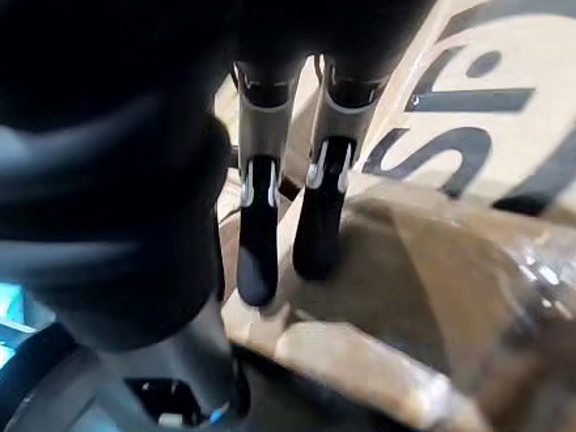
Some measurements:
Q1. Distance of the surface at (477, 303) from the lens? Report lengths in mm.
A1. 112mm

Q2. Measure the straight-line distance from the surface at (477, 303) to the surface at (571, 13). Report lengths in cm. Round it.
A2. 12cm

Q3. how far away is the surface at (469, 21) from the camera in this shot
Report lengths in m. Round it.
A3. 0.18m

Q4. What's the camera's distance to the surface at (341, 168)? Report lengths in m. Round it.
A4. 0.13m

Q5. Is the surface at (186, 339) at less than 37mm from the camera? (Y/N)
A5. N

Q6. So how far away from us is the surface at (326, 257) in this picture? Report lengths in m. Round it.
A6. 0.14m

